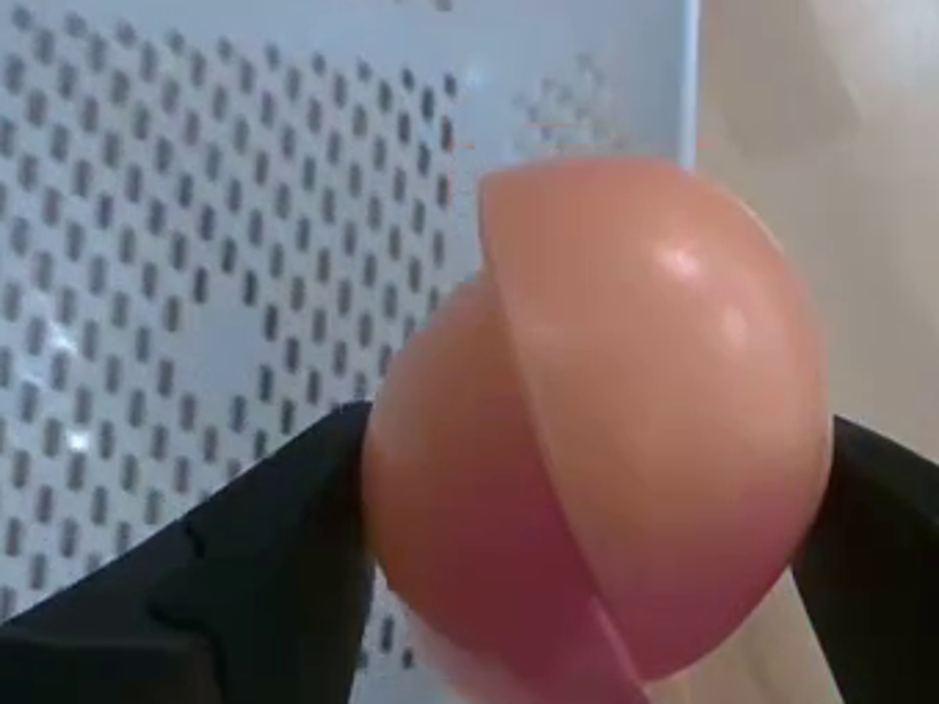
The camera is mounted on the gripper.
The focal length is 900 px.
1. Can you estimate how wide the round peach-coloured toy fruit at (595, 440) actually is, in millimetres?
I'd estimate 41 mm.
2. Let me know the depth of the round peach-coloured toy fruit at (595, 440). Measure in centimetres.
It's about 7.6 cm away.
